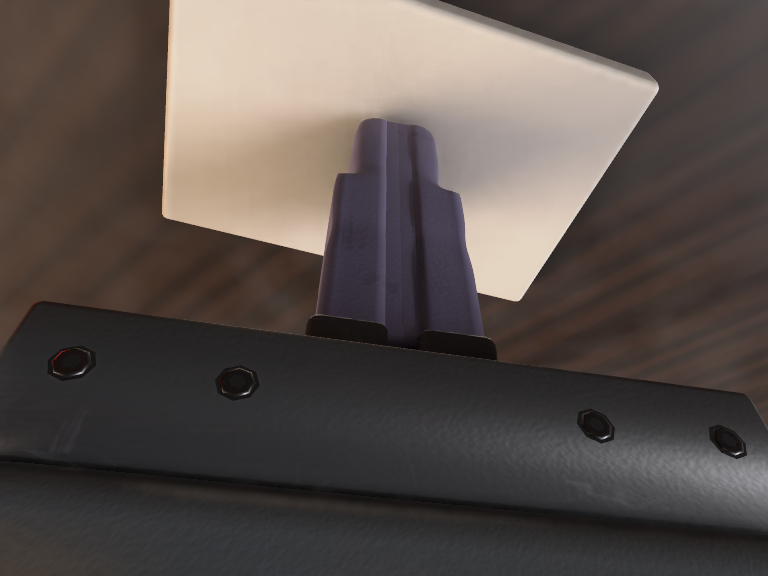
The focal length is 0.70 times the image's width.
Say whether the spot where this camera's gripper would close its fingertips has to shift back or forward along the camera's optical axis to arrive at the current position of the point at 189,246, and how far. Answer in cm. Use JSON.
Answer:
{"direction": "forward", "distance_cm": 3.5}

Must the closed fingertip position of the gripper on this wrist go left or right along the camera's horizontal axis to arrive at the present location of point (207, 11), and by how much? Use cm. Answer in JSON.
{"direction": "left", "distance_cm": 4.2}

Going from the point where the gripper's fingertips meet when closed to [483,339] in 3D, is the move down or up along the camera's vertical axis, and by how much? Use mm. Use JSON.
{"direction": "down", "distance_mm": 41}

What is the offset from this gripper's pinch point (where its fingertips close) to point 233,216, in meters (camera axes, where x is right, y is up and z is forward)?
(-0.046, -0.011, 0.015)

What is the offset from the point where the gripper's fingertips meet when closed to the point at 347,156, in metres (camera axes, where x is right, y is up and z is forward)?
(-0.011, 0.004, 0.001)

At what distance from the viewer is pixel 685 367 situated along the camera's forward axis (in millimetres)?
226

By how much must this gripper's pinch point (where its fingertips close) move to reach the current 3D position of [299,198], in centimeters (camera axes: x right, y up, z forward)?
(-2.6, -0.7, 1.0)

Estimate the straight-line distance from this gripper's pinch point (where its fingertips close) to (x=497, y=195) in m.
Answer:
0.034

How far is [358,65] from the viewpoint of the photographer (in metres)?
0.134

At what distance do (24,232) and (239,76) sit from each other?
101 mm

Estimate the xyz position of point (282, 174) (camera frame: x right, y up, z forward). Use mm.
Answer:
(-29, 32, 155)

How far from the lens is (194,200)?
161mm

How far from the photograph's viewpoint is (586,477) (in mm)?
61

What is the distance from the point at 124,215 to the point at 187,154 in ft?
0.137

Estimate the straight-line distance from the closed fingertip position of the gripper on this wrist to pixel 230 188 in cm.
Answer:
4.6

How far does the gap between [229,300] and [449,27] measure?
0.123 meters

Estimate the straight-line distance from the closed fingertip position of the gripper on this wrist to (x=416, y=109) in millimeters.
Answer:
18

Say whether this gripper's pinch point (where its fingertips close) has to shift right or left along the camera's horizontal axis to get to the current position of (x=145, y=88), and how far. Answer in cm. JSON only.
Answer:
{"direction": "left", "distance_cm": 6.6}

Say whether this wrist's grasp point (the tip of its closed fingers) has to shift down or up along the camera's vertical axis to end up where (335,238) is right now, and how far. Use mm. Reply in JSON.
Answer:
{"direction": "down", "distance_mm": 24}

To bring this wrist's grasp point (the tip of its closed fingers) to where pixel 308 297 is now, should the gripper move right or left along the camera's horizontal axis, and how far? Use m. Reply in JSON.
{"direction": "left", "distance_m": 0.029}
